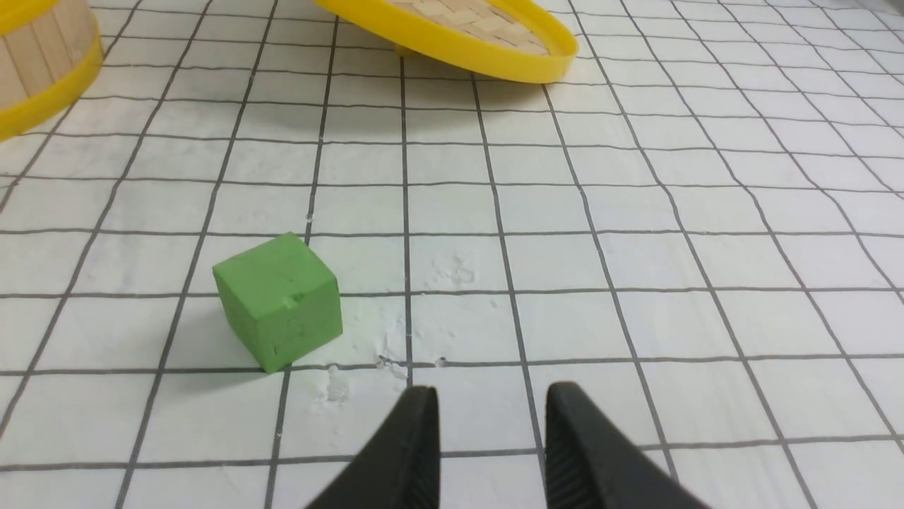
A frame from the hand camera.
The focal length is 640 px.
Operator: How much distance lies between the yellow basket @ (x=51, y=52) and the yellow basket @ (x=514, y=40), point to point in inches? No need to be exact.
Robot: 11
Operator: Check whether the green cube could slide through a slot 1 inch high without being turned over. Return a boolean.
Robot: false
